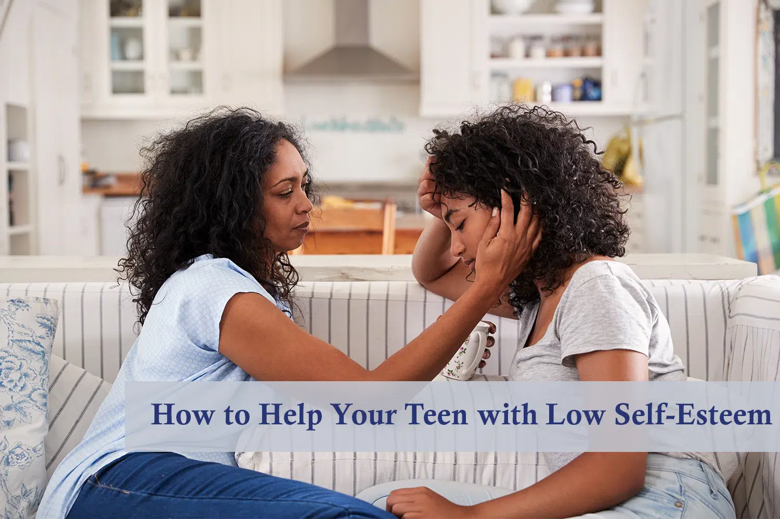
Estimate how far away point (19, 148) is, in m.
3.848
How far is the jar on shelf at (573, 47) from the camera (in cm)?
524.2
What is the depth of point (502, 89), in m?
5.258
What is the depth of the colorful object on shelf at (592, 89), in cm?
520.3
